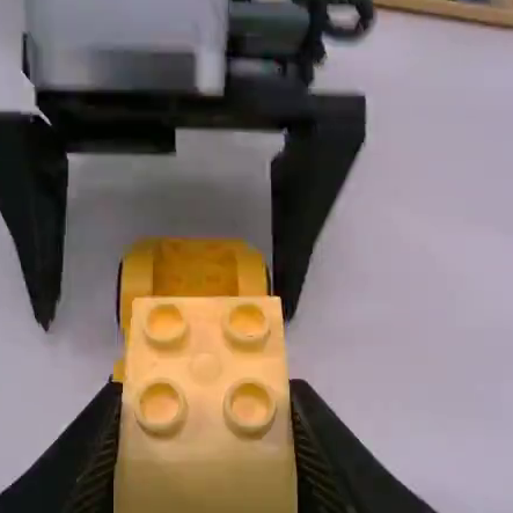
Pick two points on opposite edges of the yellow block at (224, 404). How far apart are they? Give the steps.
Real size ≈ 3.1 cm
Edge pixels: (123, 404), (288, 404)
Apparent size = 288 − 123 = 165 px
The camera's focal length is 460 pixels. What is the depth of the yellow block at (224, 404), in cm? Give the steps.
Distance = focal length × real size ÷ apparent size = 460 × 3.1 ÷ 165 = 8.6 cm
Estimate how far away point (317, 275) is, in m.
0.217
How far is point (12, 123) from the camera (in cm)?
14.7
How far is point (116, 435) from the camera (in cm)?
7.9
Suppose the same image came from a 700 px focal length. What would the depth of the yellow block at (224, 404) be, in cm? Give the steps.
Distance = focal length × real size ÷ apparent size = 700 × 3.1 ÷ 165 = 13.2 cm
